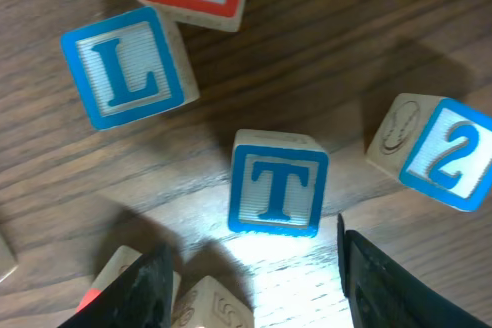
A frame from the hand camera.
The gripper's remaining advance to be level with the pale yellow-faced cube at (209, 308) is 0.016 m.
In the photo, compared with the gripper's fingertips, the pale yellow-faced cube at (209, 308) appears lower.
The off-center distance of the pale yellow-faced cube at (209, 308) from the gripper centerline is 0.015 m to the left.
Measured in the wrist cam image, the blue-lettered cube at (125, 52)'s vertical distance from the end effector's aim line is 0.057 m up.
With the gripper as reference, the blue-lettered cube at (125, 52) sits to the left.
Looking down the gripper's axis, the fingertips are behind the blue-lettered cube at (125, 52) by 0.027 m.
